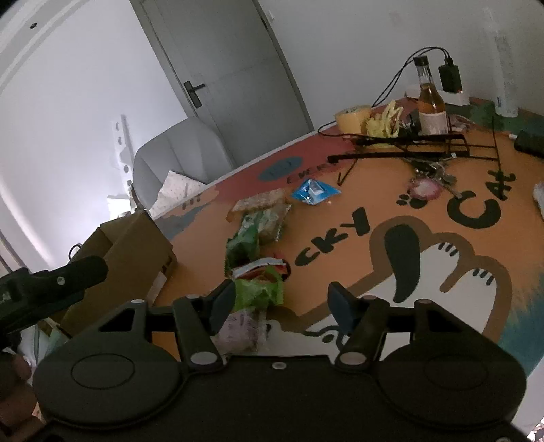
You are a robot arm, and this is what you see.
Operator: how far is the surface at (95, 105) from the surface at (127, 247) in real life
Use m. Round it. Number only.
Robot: 1.97
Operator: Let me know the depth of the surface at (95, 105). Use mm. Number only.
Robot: 1456
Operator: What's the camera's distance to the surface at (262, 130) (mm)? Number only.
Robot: 1949
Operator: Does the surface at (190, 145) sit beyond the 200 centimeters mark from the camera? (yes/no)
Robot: No
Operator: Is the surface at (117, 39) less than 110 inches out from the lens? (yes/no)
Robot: Yes
